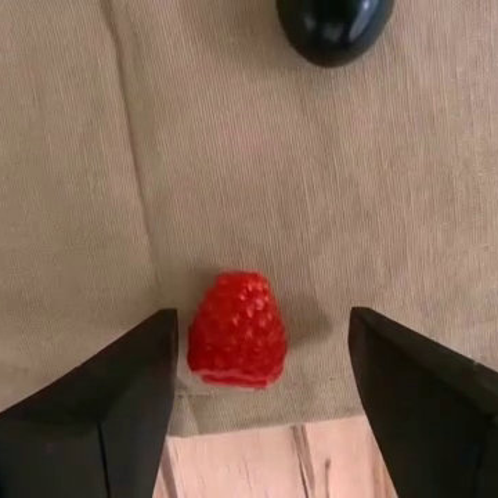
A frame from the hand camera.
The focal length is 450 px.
The span of the red raspberry from edge to edge is 2.3 cm.
Measured from the camera, the red raspberry is 10.3 cm away.
